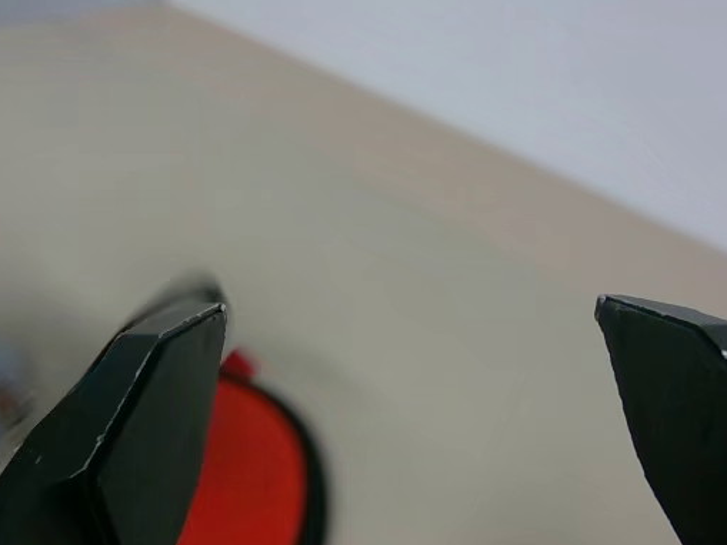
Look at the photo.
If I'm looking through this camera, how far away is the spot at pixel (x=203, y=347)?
9.0 cm
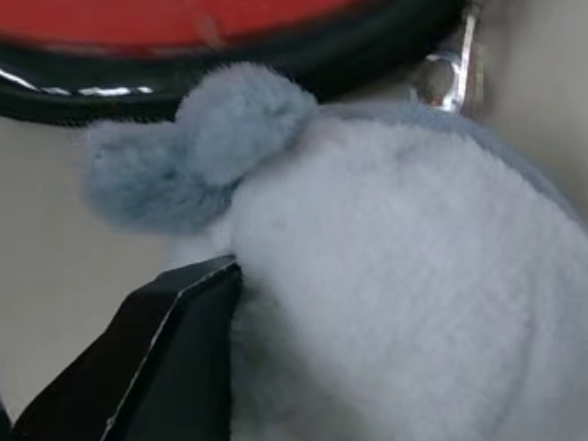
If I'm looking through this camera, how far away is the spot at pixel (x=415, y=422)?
8.6 cm
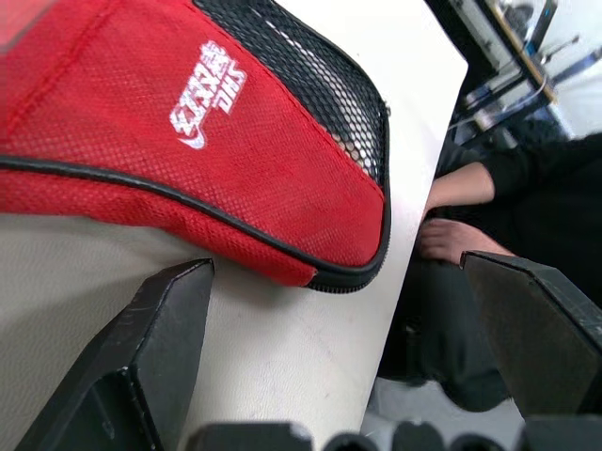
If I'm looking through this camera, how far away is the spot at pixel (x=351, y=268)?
12.0 cm
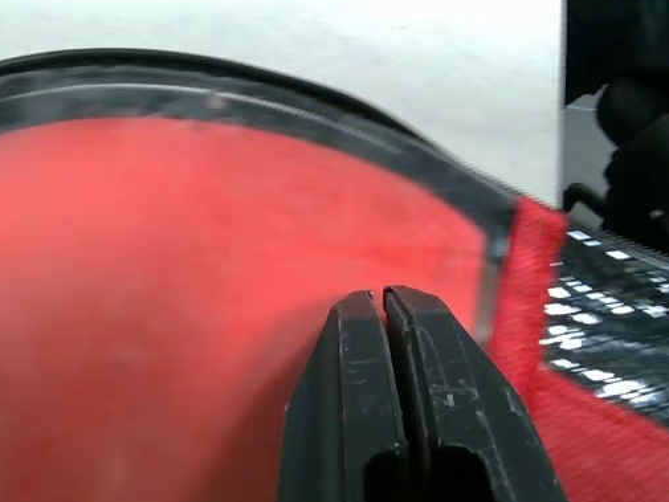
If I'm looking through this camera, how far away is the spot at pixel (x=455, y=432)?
6.1 cm
